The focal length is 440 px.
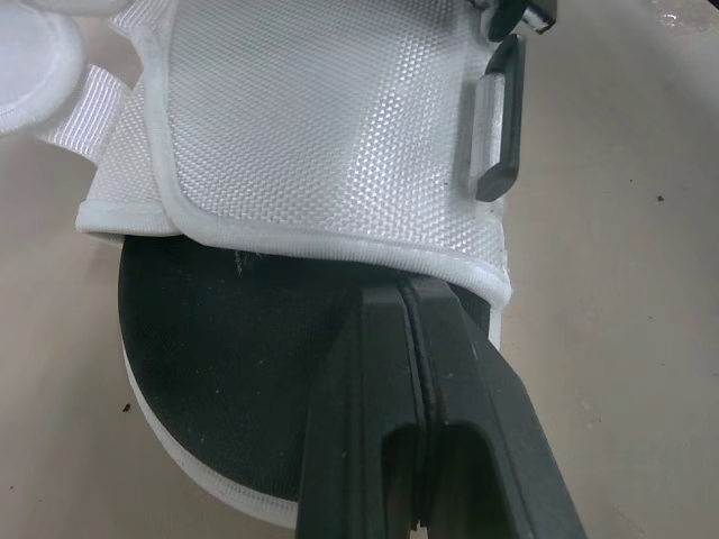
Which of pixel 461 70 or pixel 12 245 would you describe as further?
pixel 12 245

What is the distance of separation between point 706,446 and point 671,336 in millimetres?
26

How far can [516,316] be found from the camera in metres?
0.11

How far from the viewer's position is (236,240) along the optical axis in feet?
0.30

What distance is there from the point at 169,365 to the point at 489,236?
77 mm

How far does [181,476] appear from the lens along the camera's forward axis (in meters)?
0.09

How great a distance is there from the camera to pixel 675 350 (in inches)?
4.17

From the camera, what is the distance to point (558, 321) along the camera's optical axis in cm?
11.3

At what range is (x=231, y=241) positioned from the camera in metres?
0.09

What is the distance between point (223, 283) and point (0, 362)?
2.90 inches

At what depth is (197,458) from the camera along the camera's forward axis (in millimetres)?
93

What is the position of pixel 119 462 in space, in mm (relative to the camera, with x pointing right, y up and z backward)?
(-55, -44, -100)

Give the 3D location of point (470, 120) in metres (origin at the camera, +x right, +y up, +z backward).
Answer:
(0.026, 0.035, -0.104)

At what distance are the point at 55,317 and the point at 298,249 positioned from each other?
8.7 centimetres

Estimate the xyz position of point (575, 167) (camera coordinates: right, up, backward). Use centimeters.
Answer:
(7.1, 3.3, -14.4)

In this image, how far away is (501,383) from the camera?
2.43 inches

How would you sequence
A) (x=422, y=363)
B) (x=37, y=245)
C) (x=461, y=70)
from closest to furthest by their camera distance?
1. (x=422, y=363)
2. (x=461, y=70)
3. (x=37, y=245)

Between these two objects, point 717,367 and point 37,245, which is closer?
point 717,367

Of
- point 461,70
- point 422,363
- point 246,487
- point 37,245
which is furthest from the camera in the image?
point 37,245

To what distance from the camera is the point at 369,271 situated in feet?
0.31

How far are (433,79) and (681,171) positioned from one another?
94 mm

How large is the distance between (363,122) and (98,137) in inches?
2.95

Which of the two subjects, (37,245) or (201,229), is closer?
(201,229)
